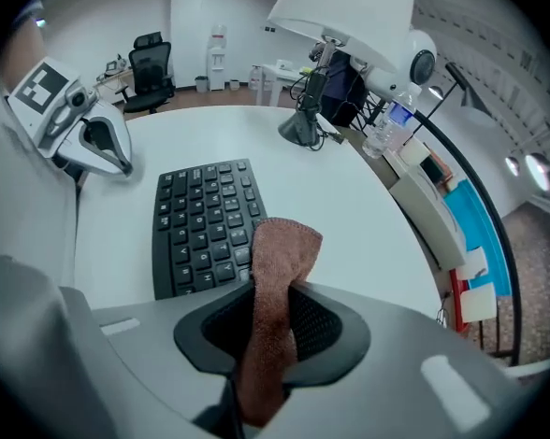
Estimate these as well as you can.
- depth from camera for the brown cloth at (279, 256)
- 0.110 meters
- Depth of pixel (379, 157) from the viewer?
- 0.354 meters
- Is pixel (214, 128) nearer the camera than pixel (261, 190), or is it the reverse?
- pixel (261, 190)
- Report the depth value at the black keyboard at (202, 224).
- 0.133 meters
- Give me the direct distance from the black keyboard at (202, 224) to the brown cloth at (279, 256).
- 0.083 meters
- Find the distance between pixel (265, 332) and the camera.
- 0.087 meters
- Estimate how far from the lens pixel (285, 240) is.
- 0.117 meters
